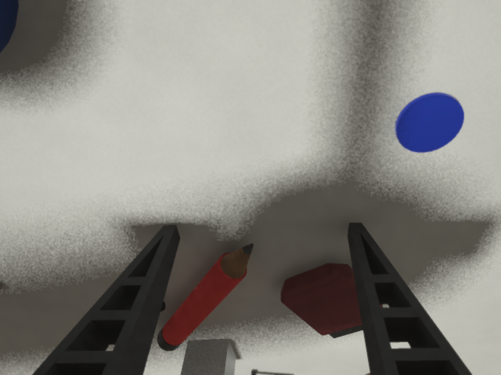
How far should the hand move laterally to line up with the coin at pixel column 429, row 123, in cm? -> right: 5.0
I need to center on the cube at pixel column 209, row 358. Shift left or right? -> left
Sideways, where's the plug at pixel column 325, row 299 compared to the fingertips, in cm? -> right: 2.5
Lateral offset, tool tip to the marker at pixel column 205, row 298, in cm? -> left: 2.4
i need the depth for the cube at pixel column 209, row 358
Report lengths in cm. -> 17.9
